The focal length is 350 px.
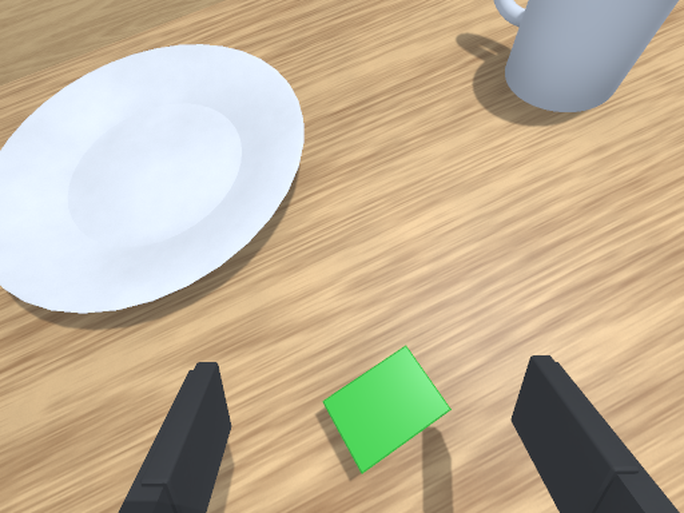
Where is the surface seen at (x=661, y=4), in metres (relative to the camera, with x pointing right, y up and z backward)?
(0.152, 0.120, -0.165)

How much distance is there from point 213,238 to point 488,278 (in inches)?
5.89

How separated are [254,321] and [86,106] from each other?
21.5cm

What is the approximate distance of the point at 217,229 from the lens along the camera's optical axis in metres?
0.198

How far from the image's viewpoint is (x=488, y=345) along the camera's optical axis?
0.165m

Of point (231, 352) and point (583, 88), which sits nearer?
point (231, 352)

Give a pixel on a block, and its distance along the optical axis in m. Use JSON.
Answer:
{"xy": [385, 408], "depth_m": 0.140}

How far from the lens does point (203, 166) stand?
229 mm

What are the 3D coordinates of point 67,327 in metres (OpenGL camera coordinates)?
(-0.153, -0.040, -0.193)

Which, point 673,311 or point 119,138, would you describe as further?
point 119,138

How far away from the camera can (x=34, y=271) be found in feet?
0.635

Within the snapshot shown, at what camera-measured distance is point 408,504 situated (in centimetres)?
14.2

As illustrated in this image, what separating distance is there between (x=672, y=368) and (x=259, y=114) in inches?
10.28

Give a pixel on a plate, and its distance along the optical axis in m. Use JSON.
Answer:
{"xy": [144, 177], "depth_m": 0.231}

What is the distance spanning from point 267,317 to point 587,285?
0.162 metres

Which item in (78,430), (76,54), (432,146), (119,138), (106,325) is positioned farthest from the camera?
(76,54)

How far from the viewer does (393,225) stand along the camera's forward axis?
0.199 meters

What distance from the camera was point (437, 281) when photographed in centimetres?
18.2

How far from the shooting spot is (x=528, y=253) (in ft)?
0.601
